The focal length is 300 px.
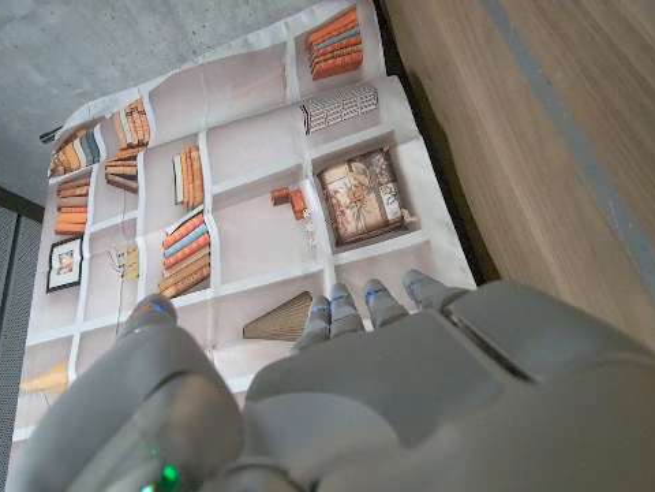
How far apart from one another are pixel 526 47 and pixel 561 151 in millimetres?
88

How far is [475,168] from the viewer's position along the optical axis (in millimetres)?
438

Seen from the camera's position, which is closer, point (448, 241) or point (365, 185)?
point (448, 241)

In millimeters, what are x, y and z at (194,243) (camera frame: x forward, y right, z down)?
(549, -255, -3)

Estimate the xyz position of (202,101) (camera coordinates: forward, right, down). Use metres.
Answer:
(0.673, -0.287, -0.300)

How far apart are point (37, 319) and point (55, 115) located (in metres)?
0.729

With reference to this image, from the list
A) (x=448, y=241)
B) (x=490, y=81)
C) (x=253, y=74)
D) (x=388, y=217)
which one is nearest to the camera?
(x=490, y=81)

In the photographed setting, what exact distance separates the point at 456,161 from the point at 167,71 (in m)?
0.901

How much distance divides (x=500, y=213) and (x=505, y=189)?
0.114ft

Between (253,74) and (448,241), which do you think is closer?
(448,241)

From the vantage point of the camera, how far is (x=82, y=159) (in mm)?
690

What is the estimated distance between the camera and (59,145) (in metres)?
0.699

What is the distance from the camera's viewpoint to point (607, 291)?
25.8cm

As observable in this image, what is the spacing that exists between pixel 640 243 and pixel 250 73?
691 mm

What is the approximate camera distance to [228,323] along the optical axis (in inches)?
18.71

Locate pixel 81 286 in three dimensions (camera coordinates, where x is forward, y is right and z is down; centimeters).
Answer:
(55.7, -50.3, 7.5)

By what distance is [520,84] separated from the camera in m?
0.305

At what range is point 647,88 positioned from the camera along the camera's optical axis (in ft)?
0.647

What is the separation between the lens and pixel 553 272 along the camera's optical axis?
1.053 ft

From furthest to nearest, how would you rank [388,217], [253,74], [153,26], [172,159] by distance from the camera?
1. [153,26]
2. [253,74]
3. [172,159]
4. [388,217]

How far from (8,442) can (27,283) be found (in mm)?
540

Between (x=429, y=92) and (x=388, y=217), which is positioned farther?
(x=429, y=92)

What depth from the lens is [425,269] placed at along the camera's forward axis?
44.6 centimetres
